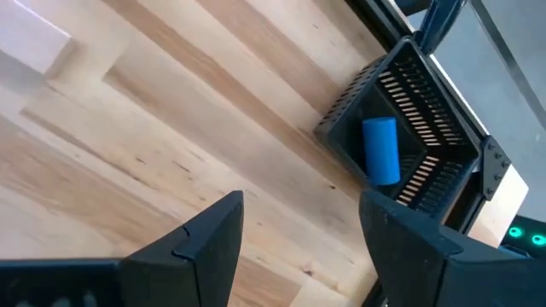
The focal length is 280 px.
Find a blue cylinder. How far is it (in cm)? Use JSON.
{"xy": [378, 127], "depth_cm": 26.1}
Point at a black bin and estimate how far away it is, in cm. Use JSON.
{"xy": [395, 89], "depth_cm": 26.8}
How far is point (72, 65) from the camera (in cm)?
18.1
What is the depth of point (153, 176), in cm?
21.0
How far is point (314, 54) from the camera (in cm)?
25.0
